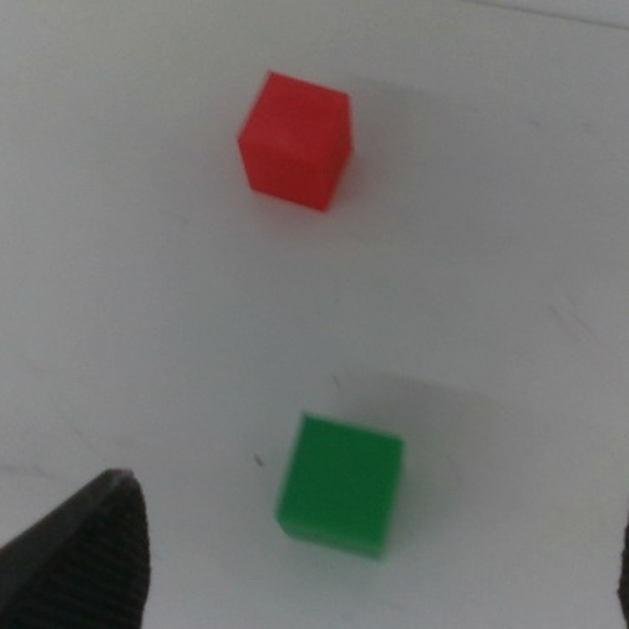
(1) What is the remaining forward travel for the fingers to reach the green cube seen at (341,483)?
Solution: approx. 21.8 cm
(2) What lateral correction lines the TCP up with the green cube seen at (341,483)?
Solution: 1.0 cm to the left
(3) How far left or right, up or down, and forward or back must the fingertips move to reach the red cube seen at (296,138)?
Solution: 3.7 cm to the left; 0.9 cm up; 35.9 cm forward
